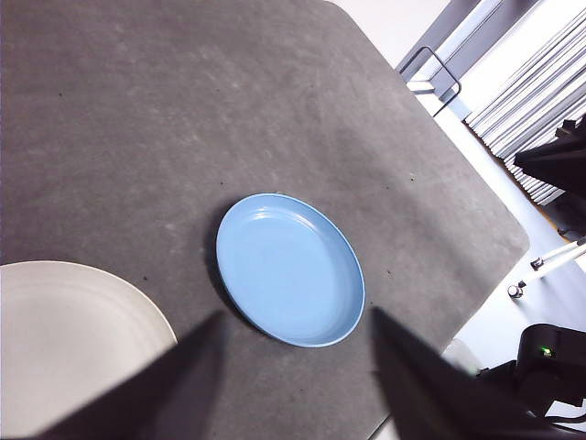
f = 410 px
If the white plate at (80, 329) were pushed directly away from the centre of the photo, which way would it move in the image, left or right?
Answer:
left
Which way should the white plate at (80, 329) slide to reach the nearer side edge of the photo, right or left?
Answer:
left
